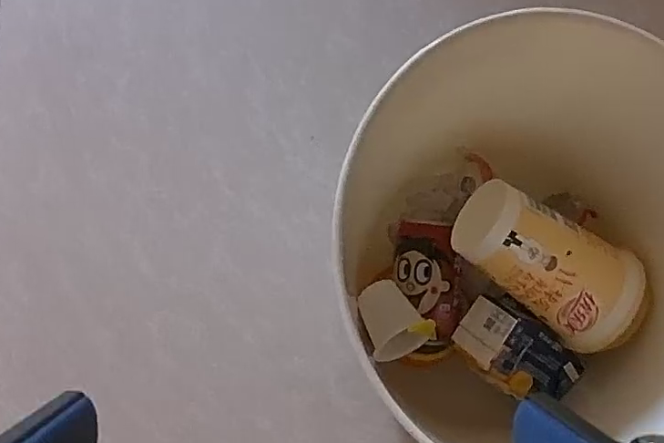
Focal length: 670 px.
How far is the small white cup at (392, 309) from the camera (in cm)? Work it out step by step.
Real span ≈ 5.2 cm
Edges: (383, 279), (407, 355)
Span in pixels = √((407 - 383)² + (355 - 279)²) = 80 px
Distance from the camera = focal length · real span / span in pixels = 670 · 5.2 / 80 = 43.5 cm
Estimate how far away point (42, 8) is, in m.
0.607
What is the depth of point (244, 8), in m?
0.589
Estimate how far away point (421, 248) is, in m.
0.450
